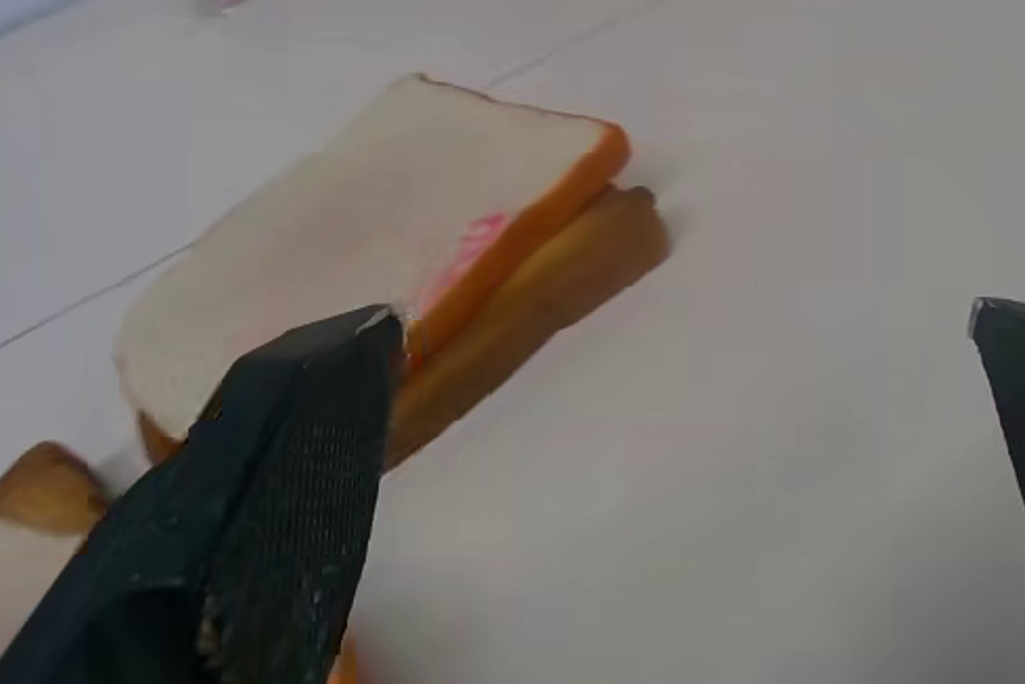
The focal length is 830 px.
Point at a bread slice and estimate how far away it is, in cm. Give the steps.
Position in the image: (417, 212)
Edges: (153, 421), (549, 113)
Span in pixels = √((549 - 153)² + (421 - 113)²) = 502 px
Real span ≈ 13.3 cm
Distance from the camera = focal length × real span / span in pixels = 830 × 13.3 / 502 = 22.0 cm
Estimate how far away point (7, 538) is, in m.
0.190
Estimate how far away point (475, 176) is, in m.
0.233
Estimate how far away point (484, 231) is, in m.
0.215
